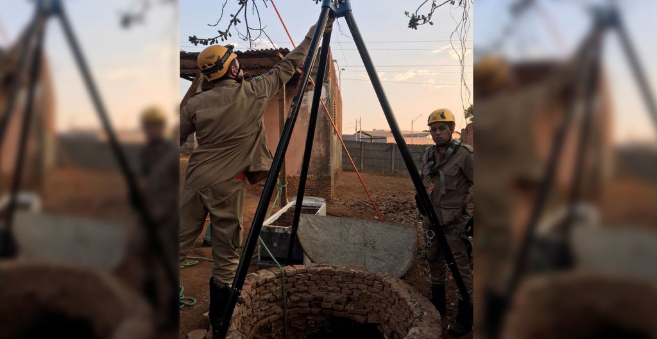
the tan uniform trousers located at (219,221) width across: 0.40 meters
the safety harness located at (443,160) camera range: 3.35 meters
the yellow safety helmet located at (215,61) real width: 0.26 meters
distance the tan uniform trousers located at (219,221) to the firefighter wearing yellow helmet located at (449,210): 1.72 meters
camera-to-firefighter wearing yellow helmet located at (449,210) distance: 3.27 meters
